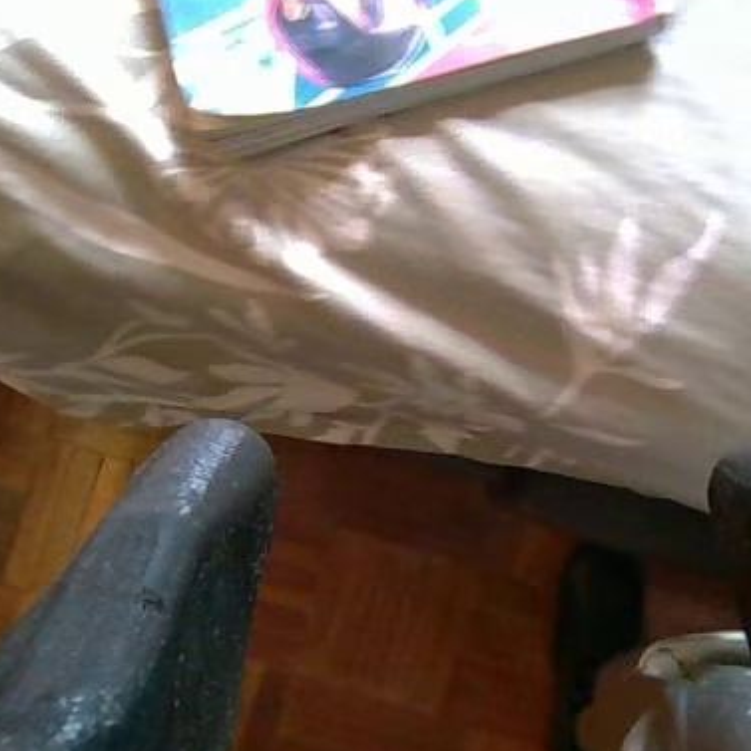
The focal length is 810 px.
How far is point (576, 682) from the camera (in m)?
0.671
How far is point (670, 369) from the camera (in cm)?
24.9
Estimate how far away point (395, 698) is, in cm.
70.6
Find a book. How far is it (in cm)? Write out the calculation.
Pixel: (297, 42)
Opposite edges: (172, 51), (600, 51)
Apparent span = 600 − 172 = 428 px
Real span ≈ 13.0 cm
Depth = focal length × real span / apparent span = 810 × 13.0 / 428 = 24.6 cm
